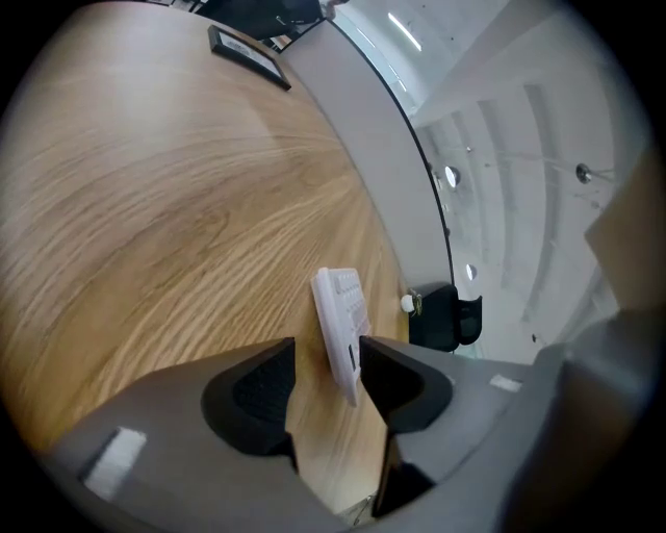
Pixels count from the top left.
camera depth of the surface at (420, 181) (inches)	19.7
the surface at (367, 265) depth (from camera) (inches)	13.2
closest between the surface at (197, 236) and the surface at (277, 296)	surface at (197, 236)
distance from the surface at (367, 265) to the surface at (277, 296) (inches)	9.7
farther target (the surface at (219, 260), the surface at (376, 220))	surface at (376, 220)
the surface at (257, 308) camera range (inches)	4.2
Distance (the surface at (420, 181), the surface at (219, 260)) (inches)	25.9
